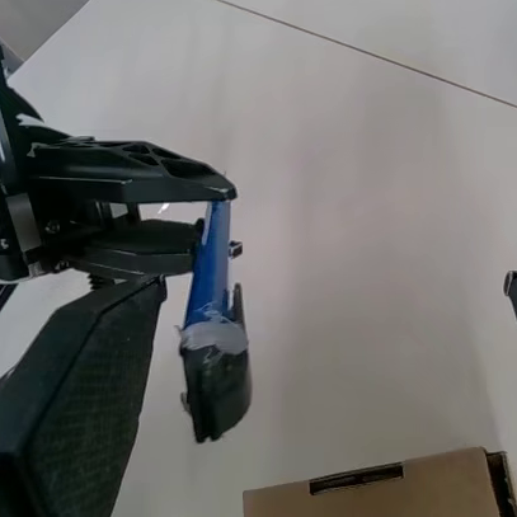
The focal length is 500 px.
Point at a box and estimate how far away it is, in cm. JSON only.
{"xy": [443, 503], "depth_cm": 15.3}
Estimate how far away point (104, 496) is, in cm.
7.2
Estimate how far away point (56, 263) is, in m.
0.174
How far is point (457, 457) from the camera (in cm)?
15.7
